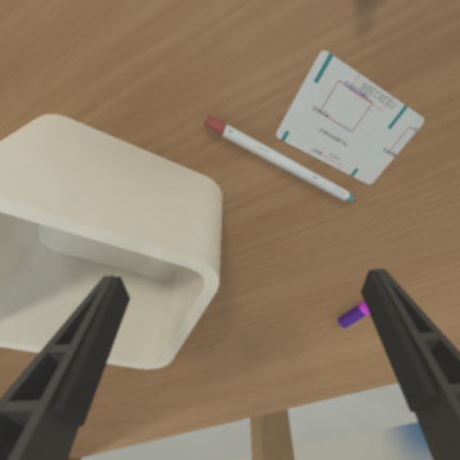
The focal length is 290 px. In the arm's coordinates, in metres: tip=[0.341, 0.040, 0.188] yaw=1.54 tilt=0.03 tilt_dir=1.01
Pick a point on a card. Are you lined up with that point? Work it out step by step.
Card: pixel (347, 120)
Going straight down, the gripper lands at: (239, 145)
Error right in the picture: about 0.072 m
Error up in the picture: about 0.015 m
Picture right, in the arm's axes = (cos(yaw), sin(yaw)) = (cos(1.54), sin(1.54)) = (0.031, 1.000)
Picture up, in the arm's axes = (-sin(yaw), cos(yaw)) = (-1.000, 0.031)
Move = error right * picture right + error up * picture up = 0.072 * (0.031, 1.000) + 0.015 * (-1.000, 0.031) = (-0.013, 0.072) m
Goal = tip + move = (0.341, 0.040) + (-0.013, 0.072) = (0.328, 0.112) m
Length of the move = sqrt((-0.013)^2 + 0.072^2) = 0.073 m
Lined up (within 0.02 m)? 0.073 >= 0.02, so no
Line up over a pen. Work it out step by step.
Pen: pixel (275, 157)
Going straight down, the gripper lands at: (239, 145)
Error right in the picture: about 0.025 m
Error up in the picture: about -0.005 m
Picture right, in the arm's axes = (cos(yaw), sin(yaw)) = (cos(1.54), sin(1.54)) = (0.031, 1.000)
Picture up, in the arm's axes = (-sin(yaw), cos(yaw)) = (-1.000, 0.031)
Move = error right * picture right + error up * picture up = 0.025 * (0.031, 1.000) + (-0.005) * (-1.000, 0.031) = (0.006, 0.025) m
Goal = tip + move = (0.341, 0.040) + (0.006, 0.025) = (0.347, 0.065) m
Length of the move = sqrt(0.006^2 + 0.025^2) = 0.026 m
Lined up before moving (within 0.02 m)? 0.026 >= 0.02, so no
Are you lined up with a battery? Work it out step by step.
Battery: pixel (353, 314)
Going straight down, the gripper lands at: (239, 145)
Error right in the picture: about 0.123 m
Error up in the picture: about -0.189 m
Picture right, in the arm's axes = (cos(yaw), sin(yaw)) = (cos(1.54), sin(1.54)) = (0.031, 1.000)
Picture up, in the arm's axes = (-sin(yaw), cos(yaw)) = (-1.000, 0.031)
Move = error right * picture right + error up * picture up = 0.123 * (0.031, 1.000) + (-0.189) * (-1.000, 0.031) = (0.193, 0.117) m
Goal = tip + move = (0.341, 0.040) + (0.193, 0.117) = (0.534, 0.157) m
Length of the move = sqrt(0.193^2 + 0.117^2) = 0.226 m
Lined up (within 0.02 m)? 0.226 >= 0.02, so no
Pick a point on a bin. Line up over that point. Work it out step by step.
Bin: pixel (56, 269)
Going straight down, the gripper lands at: (239, 145)
Error right in the picture: about -0.150 m
Error up in the picture: about -0.090 m
Picture right, in the arm's axes = (cos(yaw), sin(yaw)) = (cos(1.54), sin(1.54)) = (0.031, 1.000)
Picture up, in the arm's axes = (-sin(yaw), cos(yaw)) = (-1.000, 0.031)
Move = error right * picture right + error up * picture up = -0.150 * (0.031, 1.000) + (-0.090) * (-1.000, 0.031) = (0.085, -0.153) m
Goal = tip + move = (0.341, 0.040) + (0.085, -0.153) = (0.426, -0.113) m
Length of the move = sqrt(0.085^2 + (-0.153)^2) = 0.175 m
Lined up before moving (within 0.02 m)? 0.175 >= 0.02, so no
